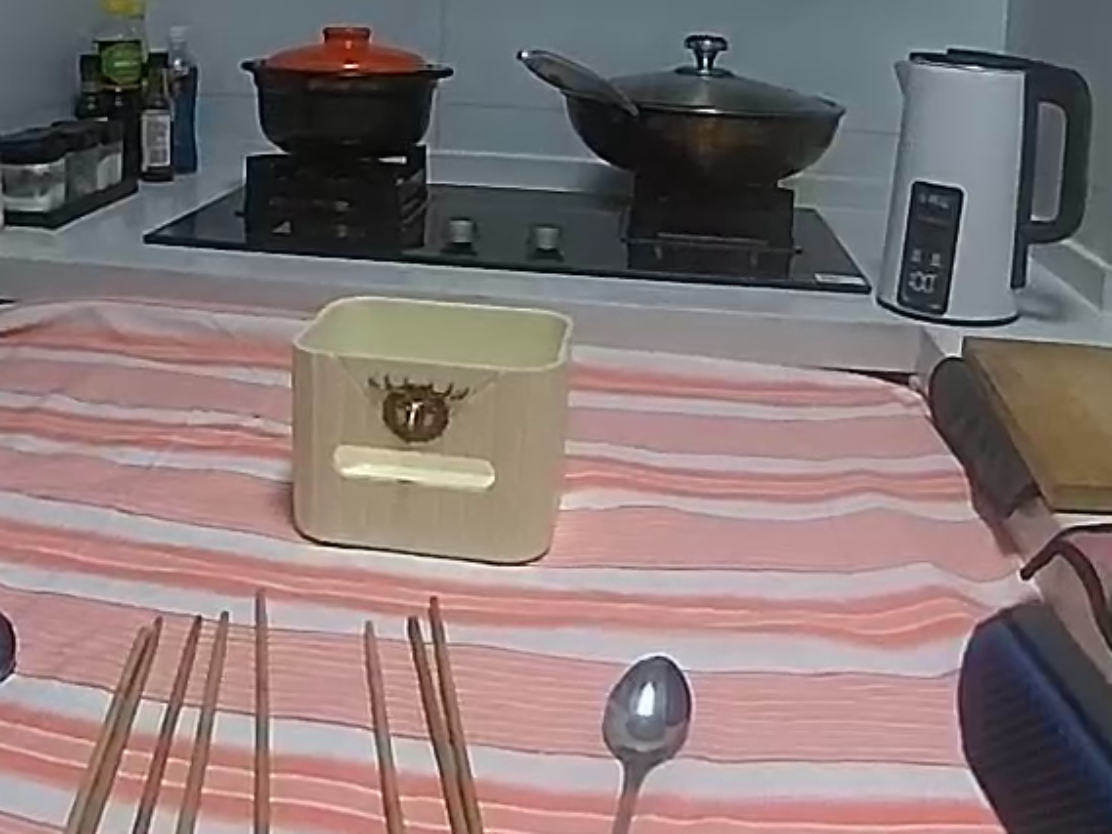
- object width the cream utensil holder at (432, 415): 0.16 meters
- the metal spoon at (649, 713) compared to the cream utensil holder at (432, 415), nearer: the metal spoon
